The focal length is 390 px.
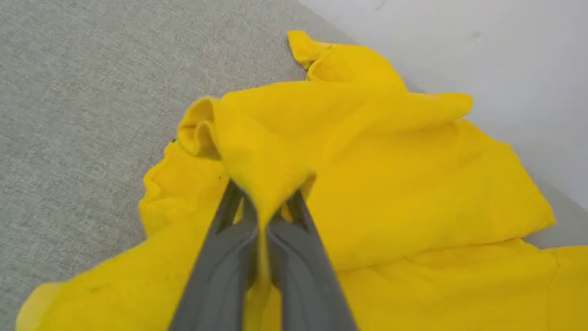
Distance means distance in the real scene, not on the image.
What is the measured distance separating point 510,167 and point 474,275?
0.150m

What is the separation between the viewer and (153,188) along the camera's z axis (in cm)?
16.9

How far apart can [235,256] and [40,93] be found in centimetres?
14.7

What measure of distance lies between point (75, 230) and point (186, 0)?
0.172 metres

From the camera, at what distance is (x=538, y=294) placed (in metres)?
0.273

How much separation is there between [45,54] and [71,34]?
0.064ft

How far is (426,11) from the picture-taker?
0.495 m

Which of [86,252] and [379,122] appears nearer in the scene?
[86,252]

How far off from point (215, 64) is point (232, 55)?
1.8cm

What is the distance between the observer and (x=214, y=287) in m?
0.068

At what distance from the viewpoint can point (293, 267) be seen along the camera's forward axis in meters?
0.073

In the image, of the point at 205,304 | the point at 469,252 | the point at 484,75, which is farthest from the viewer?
the point at 484,75

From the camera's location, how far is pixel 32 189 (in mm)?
150

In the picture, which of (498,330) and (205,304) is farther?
(498,330)

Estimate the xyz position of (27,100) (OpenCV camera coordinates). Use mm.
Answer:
(-117, -28, 162)

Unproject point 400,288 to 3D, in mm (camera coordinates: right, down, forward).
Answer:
(58, 67, 225)

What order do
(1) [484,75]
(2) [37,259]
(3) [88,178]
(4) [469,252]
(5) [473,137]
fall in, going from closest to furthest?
(2) [37,259] → (3) [88,178] → (4) [469,252] → (5) [473,137] → (1) [484,75]

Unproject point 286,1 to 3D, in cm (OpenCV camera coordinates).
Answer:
(-0.6, -15.1, 34.5)

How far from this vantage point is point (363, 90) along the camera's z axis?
256 millimetres

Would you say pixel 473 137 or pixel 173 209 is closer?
pixel 173 209

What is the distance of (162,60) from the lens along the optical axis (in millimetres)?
213

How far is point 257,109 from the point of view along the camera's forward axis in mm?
209
